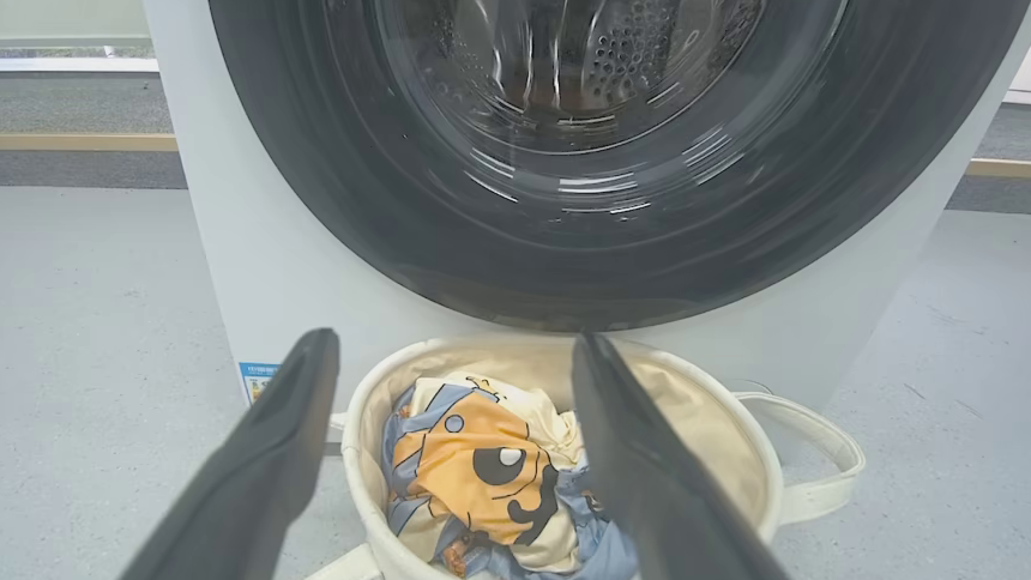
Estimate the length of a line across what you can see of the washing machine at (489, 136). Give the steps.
Physical span ~ 59.3 cm
Edges: (176, 136), (982, 136)
Apparent span = 982 - 176 = 806 px
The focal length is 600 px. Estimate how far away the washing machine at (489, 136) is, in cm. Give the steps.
Depth = focal length * physical span / apparent span = 600 * 59.3 / 806 = 44.1 cm
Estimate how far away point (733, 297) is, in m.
0.461
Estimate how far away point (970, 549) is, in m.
0.588
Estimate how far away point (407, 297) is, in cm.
51.3
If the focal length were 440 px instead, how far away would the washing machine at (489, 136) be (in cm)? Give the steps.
Depth = focal length * physical span / apparent span = 440 * 59.3 / 806 = 32.4 cm
